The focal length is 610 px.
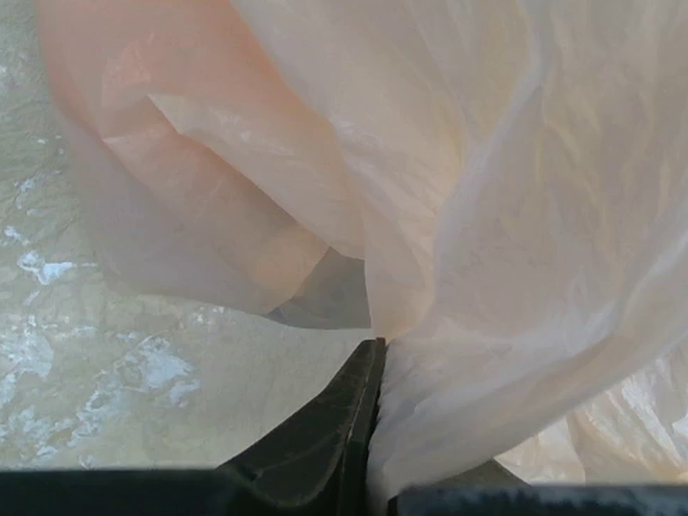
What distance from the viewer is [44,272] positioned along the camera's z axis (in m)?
0.245

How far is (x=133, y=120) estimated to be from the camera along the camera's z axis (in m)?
0.237

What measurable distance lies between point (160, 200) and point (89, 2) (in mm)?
75

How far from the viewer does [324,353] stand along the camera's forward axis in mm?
296

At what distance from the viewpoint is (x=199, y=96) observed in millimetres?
233

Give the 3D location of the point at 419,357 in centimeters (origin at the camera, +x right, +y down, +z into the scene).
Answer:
(1.5, 2.0, 12.0)

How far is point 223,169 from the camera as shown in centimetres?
25.5

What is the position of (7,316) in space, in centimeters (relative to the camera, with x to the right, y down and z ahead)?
(-12.6, 2.2, 24.5)

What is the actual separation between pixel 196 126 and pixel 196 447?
14.5 cm

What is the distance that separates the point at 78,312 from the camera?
0.829ft

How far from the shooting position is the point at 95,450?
10.63 inches

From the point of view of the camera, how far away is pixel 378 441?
88 millimetres

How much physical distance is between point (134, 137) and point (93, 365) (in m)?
0.095

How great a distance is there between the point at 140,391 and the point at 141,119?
11.4cm

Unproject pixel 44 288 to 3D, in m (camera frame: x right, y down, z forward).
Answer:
(-0.113, 0.012, 0.246)

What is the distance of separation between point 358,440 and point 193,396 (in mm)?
206

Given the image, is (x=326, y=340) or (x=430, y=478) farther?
(x=326, y=340)

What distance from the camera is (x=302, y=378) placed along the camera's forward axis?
29.5 centimetres

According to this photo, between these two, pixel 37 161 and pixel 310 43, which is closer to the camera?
pixel 310 43

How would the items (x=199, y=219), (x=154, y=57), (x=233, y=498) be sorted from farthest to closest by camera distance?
1. (x=199, y=219)
2. (x=154, y=57)
3. (x=233, y=498)

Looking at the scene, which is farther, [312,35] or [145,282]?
[145,282]

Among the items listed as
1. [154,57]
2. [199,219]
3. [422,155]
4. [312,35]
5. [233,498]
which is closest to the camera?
[233,498]

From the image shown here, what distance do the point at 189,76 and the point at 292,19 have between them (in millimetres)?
51
